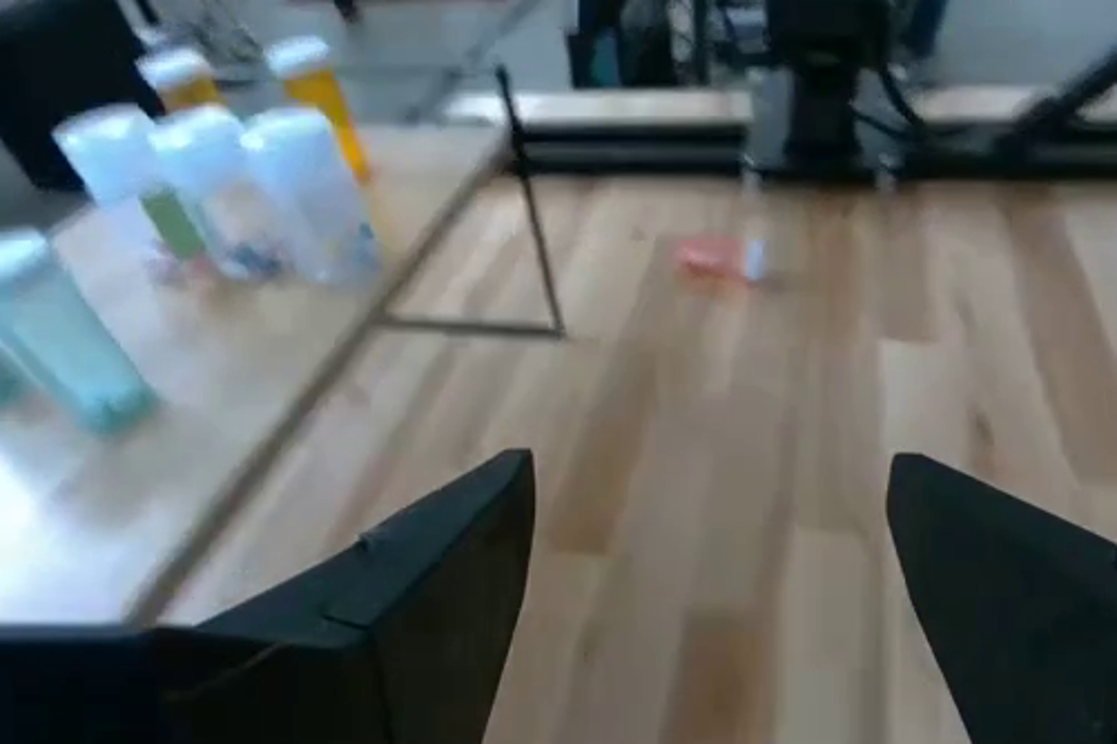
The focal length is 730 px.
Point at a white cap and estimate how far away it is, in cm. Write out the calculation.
Pixel: (103, 136)
Edge pixels: (77, 170), (151, 133)
Size in the image = √((151 - 77)² + (170 - 133)²) = 83 px
True size ≈ 3.0 cm
Depth = focal length · true size / size in the image = 730 · 3.0 / 83 = 26.4 cm
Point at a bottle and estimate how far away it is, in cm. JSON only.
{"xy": [10, 281], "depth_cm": 20.4}
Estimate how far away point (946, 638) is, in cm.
9.0
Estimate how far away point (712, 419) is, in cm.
41.1
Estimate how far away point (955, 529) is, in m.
0.087
